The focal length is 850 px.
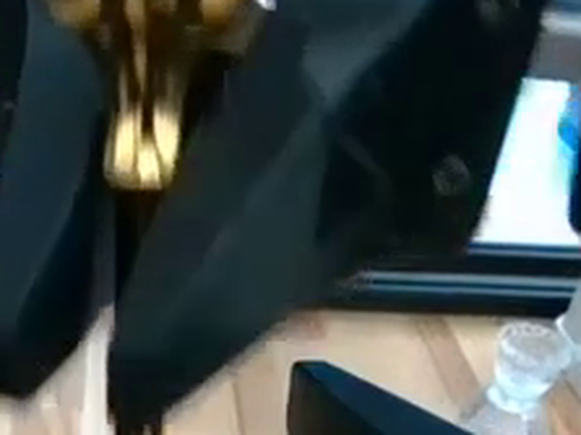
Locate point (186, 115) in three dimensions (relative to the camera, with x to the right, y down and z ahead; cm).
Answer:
(-1.2, -1.1, 9.6)

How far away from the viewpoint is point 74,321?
92 millimetres

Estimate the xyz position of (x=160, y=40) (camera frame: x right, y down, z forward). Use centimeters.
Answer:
(-1.4, -1.9, 8.9)

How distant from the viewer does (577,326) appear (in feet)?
2.02

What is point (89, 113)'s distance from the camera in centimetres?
9.6

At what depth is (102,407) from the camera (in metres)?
0.52

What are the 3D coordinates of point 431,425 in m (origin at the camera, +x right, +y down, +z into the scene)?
(0.014, 0.021, 0.091)

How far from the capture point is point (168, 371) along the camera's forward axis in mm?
85

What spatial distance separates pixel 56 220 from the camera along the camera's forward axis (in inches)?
3.53

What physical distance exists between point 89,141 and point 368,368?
52.5cm

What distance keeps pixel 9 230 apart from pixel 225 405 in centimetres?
46.9

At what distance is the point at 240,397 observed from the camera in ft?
1.82

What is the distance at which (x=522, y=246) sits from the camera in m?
0.74

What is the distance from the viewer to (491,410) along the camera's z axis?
21.01 inches
